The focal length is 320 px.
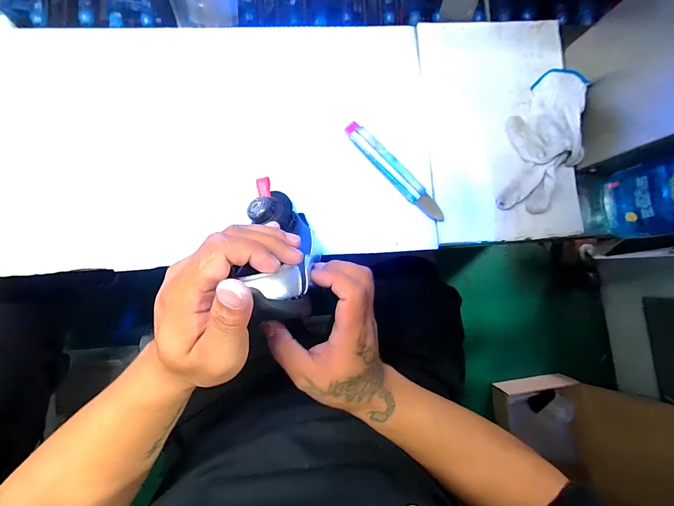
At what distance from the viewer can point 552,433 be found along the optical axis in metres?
0.957

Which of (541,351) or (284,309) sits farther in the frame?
(541,351)

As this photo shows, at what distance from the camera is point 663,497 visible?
0.837 meters

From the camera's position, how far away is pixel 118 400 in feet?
0.816

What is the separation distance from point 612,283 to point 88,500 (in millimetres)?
1379

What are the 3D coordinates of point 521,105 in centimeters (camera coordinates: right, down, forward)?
(24.8, -19.8, 42.7)

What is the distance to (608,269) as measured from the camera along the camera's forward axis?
1.072 meters

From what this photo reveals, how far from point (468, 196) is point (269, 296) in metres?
0.309

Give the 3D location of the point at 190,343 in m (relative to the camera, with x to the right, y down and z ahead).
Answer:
(-0.095, 0.058, 0.205)

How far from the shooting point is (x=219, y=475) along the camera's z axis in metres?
0.295

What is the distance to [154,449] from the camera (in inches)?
10.99

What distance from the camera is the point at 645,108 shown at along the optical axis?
0.348m

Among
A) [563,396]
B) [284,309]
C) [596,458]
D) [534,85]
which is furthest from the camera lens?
[563,396]

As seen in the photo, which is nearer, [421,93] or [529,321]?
[421,93]

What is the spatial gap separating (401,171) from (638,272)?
1.034 m

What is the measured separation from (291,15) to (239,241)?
1.362ft

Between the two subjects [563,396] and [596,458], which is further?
[563,396]

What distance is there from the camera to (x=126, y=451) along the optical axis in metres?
0.250

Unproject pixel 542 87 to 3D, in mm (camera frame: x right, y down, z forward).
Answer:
(263, -212, 406)

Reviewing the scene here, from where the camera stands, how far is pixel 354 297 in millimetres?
265

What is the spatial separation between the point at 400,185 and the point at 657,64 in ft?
0.985

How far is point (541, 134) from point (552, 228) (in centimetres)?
12.2

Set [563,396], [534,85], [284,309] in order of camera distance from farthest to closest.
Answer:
[563,396] → [534,85] → [284,309]
